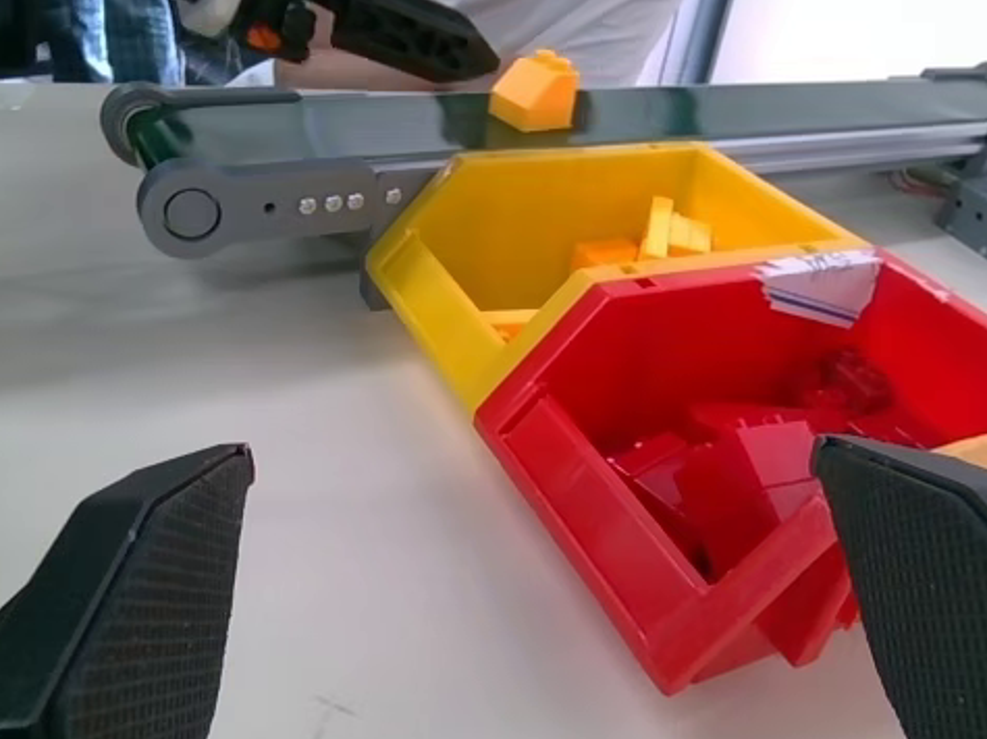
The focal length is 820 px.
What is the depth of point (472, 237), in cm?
37.5
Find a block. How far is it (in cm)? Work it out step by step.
Location: (535, 96)
Edges: (497, 84), (577, 98)
Size in the image = √((577 − 497)² + (98 − 84)²) = 81 px
Actual size ≈ 4.3 cm
Distance = focal length × actual size ÷ size in the image = 820 × 4.3 ÷ 81 = 43.5 cm
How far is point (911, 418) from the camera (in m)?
0.31
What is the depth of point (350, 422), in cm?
33.0
